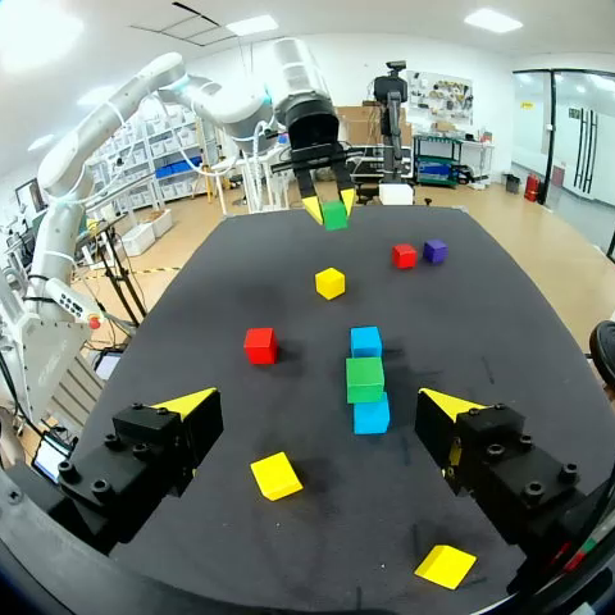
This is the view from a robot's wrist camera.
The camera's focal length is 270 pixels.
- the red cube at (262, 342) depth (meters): 0.290
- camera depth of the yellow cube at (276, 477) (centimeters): 17.2
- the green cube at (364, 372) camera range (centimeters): 21.8
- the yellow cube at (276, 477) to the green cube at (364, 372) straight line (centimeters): 11.3
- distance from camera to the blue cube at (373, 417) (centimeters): 21.5
